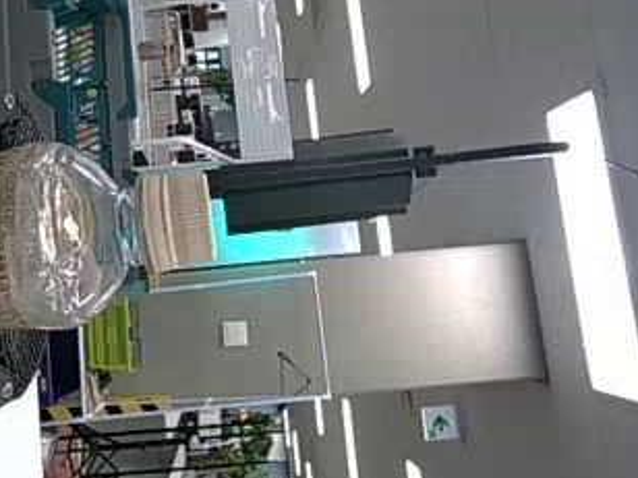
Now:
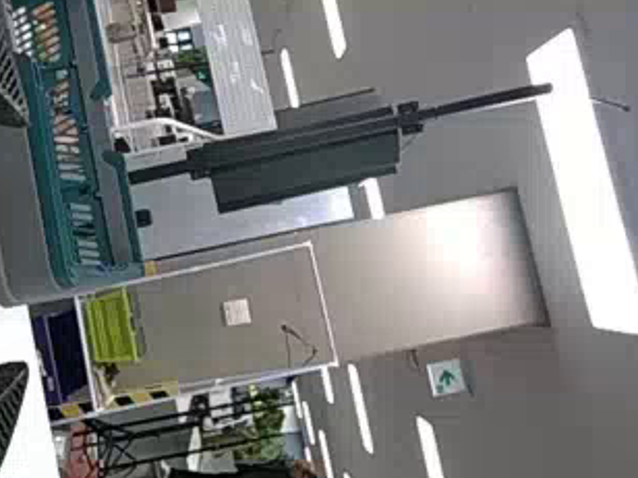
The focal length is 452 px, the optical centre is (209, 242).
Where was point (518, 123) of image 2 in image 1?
[532, 177]
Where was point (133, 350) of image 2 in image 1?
[128, 360]
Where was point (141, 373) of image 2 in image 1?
[134, 384]
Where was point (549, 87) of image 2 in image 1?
[566, 146]
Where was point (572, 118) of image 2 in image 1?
[587, 178]
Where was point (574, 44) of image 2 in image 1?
[594, 106]
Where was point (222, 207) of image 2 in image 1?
[232, 229]
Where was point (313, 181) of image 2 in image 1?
[324, 213]
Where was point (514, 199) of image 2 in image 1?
[522, 251]
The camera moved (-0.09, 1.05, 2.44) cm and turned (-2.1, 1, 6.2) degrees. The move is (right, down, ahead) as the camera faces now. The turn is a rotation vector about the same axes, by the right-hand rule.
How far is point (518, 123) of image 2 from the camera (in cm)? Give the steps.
In image 1: (532, 177)
Lens distortion: small
With the camera's turn undone = (532, 177) rotated by (2.1, -1, -6.2) degrees = (513, 127)
Shift in x = 513 - 518 = -5 px, too small to triangulate
Depth by eye ≈ 222.6 cm
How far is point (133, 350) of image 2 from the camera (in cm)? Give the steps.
In image 1: (128, 360)
Lens distortion: small
With the camera's turn undone = (128, 360) rotated by (2.1, -1, -6.2) degrees = (133, 351)
Shift in y = 351 - 350 = 1 px, too small to triangulate
Depth by eye ≈ 202.2 cm
